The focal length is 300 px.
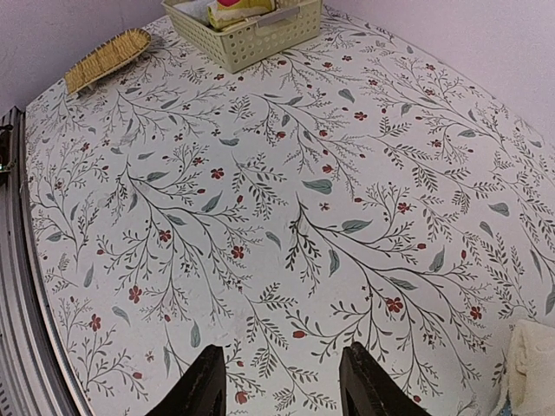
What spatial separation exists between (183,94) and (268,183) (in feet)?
0.750

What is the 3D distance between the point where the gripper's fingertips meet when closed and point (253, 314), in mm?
179

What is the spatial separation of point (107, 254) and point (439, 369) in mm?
374

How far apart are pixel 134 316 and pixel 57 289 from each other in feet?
0.424

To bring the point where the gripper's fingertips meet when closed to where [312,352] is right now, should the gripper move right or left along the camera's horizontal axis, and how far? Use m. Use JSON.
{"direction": "right", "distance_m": 0.029}

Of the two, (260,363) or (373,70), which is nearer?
(260,363)

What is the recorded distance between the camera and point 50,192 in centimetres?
36.8

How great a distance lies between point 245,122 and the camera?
383 mm

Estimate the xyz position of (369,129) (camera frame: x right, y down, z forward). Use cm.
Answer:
(11.7, -9.8, 35.8)

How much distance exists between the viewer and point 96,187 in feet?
1.176

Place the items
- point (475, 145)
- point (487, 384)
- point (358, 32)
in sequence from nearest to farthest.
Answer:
point (487, 384)
point (475, 145)
point (358, 32)

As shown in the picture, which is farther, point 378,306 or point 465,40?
point 465,40

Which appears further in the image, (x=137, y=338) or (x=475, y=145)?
(x=475, y=145)

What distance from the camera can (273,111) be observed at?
388mm

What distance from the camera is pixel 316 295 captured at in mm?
266

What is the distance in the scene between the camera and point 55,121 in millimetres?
459

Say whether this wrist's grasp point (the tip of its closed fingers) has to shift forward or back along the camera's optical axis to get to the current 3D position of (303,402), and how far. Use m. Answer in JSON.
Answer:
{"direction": "forward", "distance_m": 0.126}

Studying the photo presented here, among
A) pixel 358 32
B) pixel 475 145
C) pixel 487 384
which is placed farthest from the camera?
pixel 358 32

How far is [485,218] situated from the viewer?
28.2cm

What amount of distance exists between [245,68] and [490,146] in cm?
39.2

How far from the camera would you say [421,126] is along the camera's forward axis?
1.162 feet

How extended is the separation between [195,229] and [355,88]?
29.5 centimetres

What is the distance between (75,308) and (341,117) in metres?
0.410

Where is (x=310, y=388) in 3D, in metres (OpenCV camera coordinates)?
(0.028, 0.161, 0.225)

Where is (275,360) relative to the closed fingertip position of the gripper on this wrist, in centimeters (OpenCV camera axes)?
(-0.4, 8.7, 14.7)

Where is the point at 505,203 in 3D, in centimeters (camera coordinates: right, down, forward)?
(27.6, -0.3, 28.8)

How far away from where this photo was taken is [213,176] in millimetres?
344
